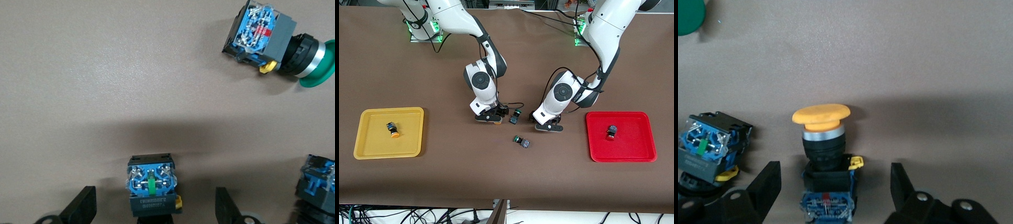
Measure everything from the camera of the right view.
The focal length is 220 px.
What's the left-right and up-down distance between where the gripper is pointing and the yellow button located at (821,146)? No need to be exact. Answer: Shift it 1 cm to the left and 3 cm up.
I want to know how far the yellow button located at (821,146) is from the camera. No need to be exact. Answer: 14 cm from the camera.
